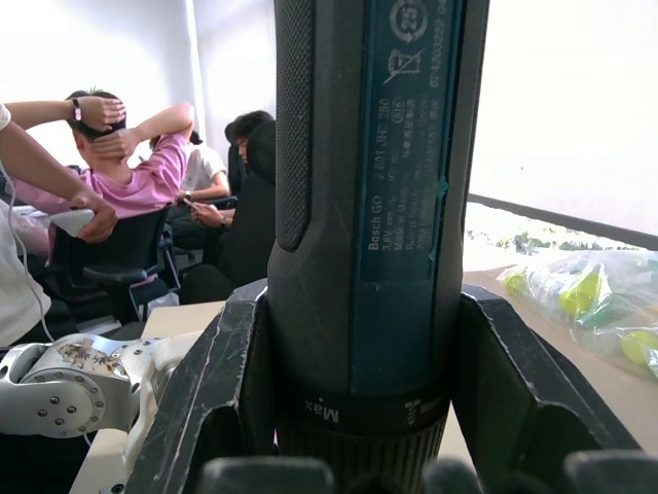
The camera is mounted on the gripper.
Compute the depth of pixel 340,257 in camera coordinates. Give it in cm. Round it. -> Approximately 6 cm.
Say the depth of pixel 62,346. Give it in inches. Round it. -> That's 12 in.
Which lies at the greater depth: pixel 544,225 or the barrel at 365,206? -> The farther one is pixel 544,225.
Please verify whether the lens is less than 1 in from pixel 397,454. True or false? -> False.
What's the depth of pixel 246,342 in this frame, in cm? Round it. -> Maybe 6 cm.
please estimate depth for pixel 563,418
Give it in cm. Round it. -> The camera is 6 cm from pixel 563,418.
